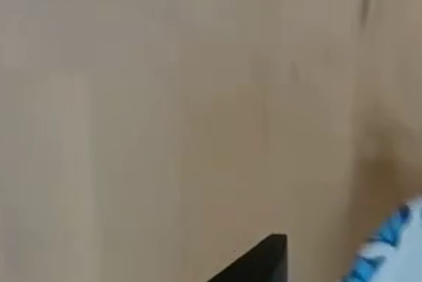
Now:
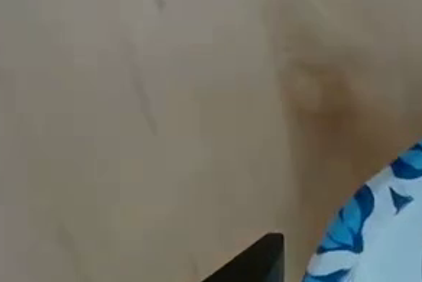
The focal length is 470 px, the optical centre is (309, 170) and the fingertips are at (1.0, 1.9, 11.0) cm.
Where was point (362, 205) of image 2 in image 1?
[402, 215]
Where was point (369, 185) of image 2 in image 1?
[408, 205]
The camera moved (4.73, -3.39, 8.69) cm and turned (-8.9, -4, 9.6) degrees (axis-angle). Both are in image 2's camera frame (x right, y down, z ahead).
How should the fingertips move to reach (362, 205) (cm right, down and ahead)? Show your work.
In image 1: (402, 215)
Lens distortion: small
Corrected for the turn = (402, 215) rotated by (8.9, 4, -9.6) degrees = (437, 123)
Shift in y = 123 − 205 = -82 px
Pixels from centre = 123 − 170 = -47 px
Depth = (focal length × move down − pixels from centre × move ahead) ÷ shift = (470 × (-3.39) − (-47) × 8.69) ÷ (-82) = (-1593.3 − (-408.43)) ÷ (-82) = -1184.87 ÷ (-82) = 14.4 cm
Right of the camera = (x − centre x) × depth ÷ focal length = (362 − 309) × 14.4 ÷ 470 = 1.6 cm
Down from the camera = (y − centre y) × depth ÷ focal length = (205 − 170) × 14.4 ÷ 470 = 1.1 cm
From the fingertips = (right, down, depth) − fingertips = (1.6, 1.1, 14.4) − (1.0, 1.9, 11.0) = (0.6, -0.8, 3.4) cm
Is that point where the fingertips would close? no
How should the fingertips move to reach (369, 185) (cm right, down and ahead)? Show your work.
In image 1: (408, 205)
Lens distortion: small
Corrected for the turn = (408, 205) rotated by (8.9, 4, -9.6) degrees = (442, 112)
Shift in x = 442 − 369 = 73 px
Pixels from centre = 442 − 309 = 133 px
Depth = (focal length × move right − pixels from centre × move ahead) ÷ shift = (470 × 4.73 − 133 × 8.69) ÷ 73 = (2223.1 − 1155.77) ÷ 73 = 1067.33 ÷ 73 = 14.6 cm
Right of the camera = (x − centre x) × depth ÷ focal length = (369 − 309) × 14.6 ÷ 470 = 1.9 cm
Down from the camera = (y − centre y) × depth ÷ focal length = (185 − 170) × 14.6 ÷ 470 = 0.5 cm
From the fingertips = (right, down, depth) − fingertips = (1.9, 0.5, 14.6) − (1.0, 1.9, 11.0) = (0.9, -1.4, 3.6) cm
Is that point where the fingertips would close? no
